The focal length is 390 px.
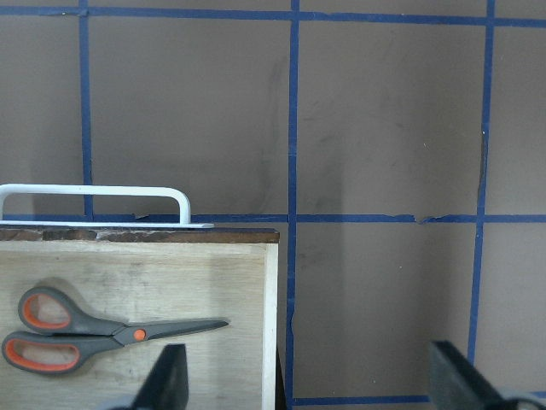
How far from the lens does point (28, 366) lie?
354 mm

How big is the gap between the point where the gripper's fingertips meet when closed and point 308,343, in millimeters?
368

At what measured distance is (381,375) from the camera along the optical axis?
51.5 cm

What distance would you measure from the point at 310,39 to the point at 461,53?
0.185 meters

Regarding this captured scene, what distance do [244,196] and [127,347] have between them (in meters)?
0.208

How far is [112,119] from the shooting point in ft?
1.529

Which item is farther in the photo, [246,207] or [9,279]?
[246,207]

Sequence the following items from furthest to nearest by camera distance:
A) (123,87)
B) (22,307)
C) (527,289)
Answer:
(527,289), (123,87), (22,307)

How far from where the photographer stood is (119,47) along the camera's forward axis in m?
0.458

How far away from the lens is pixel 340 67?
474 mm

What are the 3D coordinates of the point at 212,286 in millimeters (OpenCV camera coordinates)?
(-62, 79, 373)

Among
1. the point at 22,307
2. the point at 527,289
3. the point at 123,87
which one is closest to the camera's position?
the point at 22,307

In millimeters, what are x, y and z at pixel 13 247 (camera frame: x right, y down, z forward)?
(-242, 41, 359)

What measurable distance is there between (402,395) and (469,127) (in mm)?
357

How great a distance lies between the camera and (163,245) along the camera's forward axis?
37.0 centimetres

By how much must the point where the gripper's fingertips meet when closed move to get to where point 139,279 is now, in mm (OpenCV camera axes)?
(-140, 12, 209)

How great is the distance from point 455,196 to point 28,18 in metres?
0.552

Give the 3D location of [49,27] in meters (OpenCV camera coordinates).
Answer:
(-0.264, -0.201, 0.452)

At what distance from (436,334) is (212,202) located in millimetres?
336

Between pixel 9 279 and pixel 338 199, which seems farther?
pixel 338 199

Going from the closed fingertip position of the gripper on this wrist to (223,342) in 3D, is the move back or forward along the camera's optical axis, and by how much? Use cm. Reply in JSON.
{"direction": "forward", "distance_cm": 21.3}

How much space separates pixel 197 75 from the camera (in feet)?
1.529

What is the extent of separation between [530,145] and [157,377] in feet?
1.746

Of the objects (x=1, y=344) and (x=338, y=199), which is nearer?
(x=1, y=344)

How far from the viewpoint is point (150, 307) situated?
369 mm

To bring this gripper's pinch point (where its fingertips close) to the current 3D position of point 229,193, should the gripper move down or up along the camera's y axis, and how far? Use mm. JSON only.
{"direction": "up", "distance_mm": 71}

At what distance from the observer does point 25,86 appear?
1.499ft
